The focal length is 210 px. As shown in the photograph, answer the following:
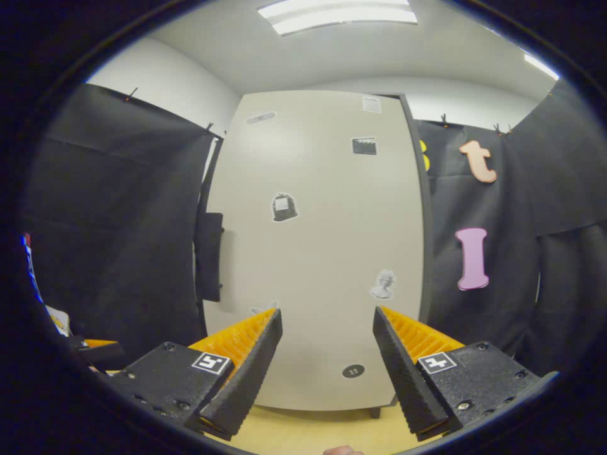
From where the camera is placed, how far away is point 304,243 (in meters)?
0.319

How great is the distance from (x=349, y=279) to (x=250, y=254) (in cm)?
16.8

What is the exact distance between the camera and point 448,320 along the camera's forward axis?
0.569 m

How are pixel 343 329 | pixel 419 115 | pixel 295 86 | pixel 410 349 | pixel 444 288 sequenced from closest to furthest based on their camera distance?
1. pixel 410 349
2. pixel 343 329
3. pixel 444 288
4. pixel 419 115
5. pixel 295 86

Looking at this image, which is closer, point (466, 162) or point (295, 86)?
point (466, 162)

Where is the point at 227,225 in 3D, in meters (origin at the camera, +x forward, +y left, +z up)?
(0.342, 0.136, 0.005)

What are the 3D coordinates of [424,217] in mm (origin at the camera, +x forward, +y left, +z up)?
(292, -200, 20)

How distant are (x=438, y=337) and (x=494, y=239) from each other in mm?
857

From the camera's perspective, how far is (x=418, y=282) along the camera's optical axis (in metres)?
0.279

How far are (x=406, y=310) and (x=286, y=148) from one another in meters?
0.389

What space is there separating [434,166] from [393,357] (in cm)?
95.2

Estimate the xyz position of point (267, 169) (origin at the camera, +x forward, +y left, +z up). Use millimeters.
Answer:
(350, 68, 120)

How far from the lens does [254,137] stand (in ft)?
1.208

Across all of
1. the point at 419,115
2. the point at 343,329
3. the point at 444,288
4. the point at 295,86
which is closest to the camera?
the point at 343,329

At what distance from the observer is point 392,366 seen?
0.258ft

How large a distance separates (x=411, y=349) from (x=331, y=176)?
30.8cm

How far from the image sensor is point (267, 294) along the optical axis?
0.313m

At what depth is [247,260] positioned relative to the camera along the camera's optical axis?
1.073 feet

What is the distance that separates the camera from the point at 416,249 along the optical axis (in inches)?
11.36

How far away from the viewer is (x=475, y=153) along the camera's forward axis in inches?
25.78

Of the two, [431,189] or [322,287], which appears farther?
[431,189]

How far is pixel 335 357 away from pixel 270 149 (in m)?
0.448

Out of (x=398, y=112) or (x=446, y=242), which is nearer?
(x=398, y=112)
